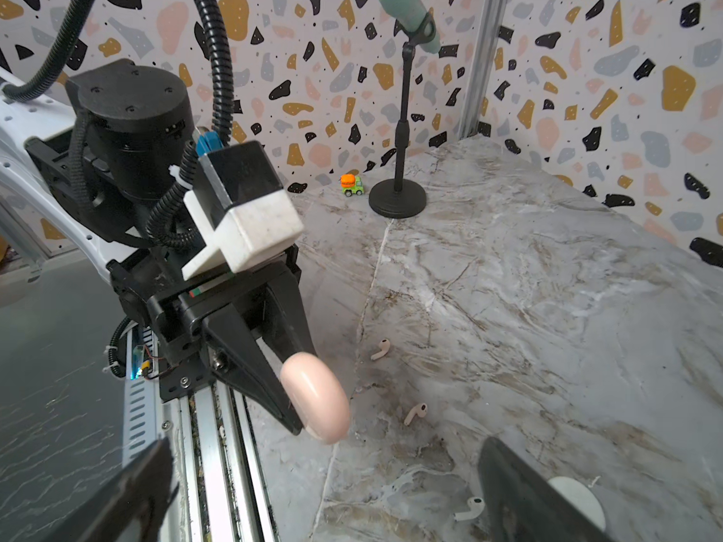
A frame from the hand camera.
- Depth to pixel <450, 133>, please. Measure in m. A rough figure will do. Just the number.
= 0.90
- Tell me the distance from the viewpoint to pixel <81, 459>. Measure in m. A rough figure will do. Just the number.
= 0.34
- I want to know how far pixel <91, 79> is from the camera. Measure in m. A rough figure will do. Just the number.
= 0.17
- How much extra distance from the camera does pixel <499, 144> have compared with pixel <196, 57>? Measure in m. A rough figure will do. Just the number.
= 0.29
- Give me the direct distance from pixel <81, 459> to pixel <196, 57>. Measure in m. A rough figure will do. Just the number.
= 0.59
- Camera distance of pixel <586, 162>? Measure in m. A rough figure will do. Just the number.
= 0.69
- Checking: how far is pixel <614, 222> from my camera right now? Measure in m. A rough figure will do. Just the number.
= 0.63
